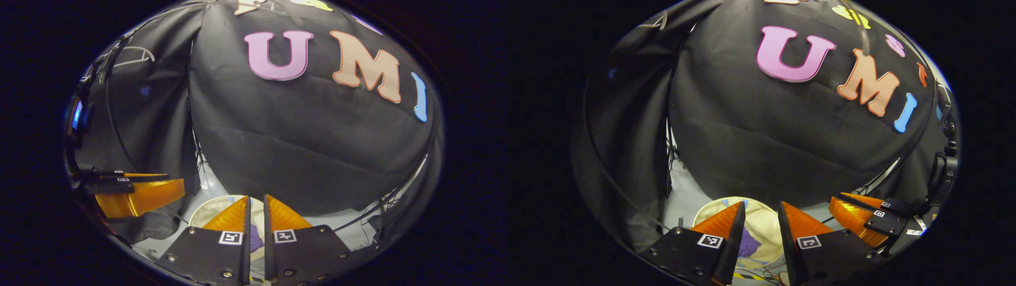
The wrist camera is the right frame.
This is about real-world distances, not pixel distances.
need distance the spot at pixel 683,110 to the spot at pixel 785,111
45.0 centimeters

How far does the spot at pixel 804,73 lie from the point of view of this shot?
42.5 centimeters

Depth to the spot at pixel 808,61, please.
39.5 centimeters

Report the depth value at the spot at pixel 683,110.
51.0 centimeters

Distance from the spot at pixel 804,73 to the spot at pixel 840,148?
42.4 centimeters

Taking the spot at pixel 791,80 as the reference, how far behind it is the spot at pixel 852,185 in depth?
16.8 centimeters

Compute the norm of the vector from the spot at pixel 791,80 to the spot at pixel 808,61.
11.7 centimeters

